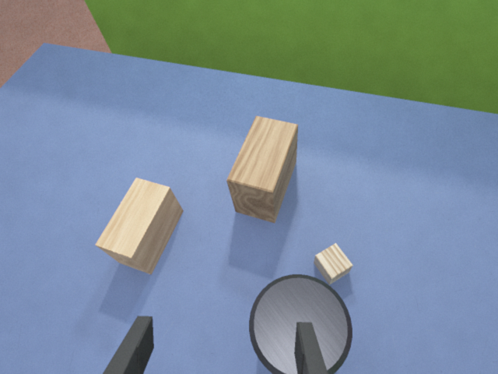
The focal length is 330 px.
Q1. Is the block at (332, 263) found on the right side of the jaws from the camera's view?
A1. Yes

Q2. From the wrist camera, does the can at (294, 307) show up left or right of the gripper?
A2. Should be right.

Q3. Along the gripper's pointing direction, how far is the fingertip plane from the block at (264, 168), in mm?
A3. Approximately 217 mm.

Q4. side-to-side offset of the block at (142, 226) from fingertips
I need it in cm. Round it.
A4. About 10 cm left, I think.

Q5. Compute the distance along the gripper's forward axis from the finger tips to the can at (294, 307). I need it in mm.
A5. The can at (294, 307) is 88 mm ahead.

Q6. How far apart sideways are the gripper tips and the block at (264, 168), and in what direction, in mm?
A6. Just about 23 mm right.

